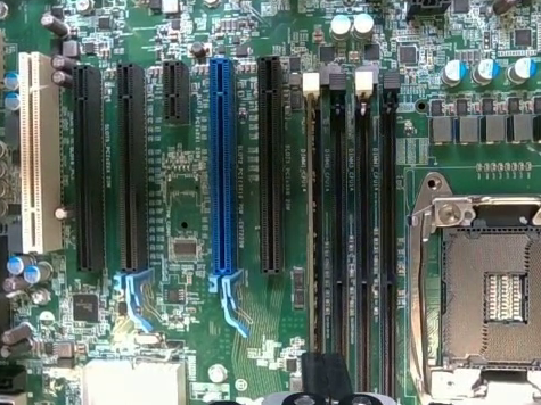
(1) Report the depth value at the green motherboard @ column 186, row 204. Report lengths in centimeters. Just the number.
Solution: 20.0
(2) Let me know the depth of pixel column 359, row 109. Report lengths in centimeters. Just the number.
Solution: 18.1
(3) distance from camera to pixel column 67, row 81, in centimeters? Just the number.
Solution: 19.6
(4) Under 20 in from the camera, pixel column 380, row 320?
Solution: Yes.
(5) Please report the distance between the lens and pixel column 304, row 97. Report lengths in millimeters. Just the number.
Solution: 175
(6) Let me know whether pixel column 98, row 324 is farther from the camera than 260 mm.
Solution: No.
